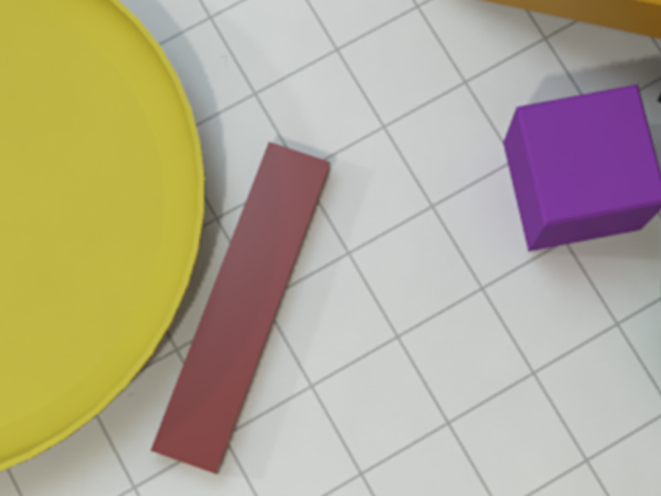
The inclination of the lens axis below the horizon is 77°.
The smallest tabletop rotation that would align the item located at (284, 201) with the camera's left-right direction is 70°.
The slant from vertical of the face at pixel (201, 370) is 90°.
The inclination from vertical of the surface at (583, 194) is 90°.
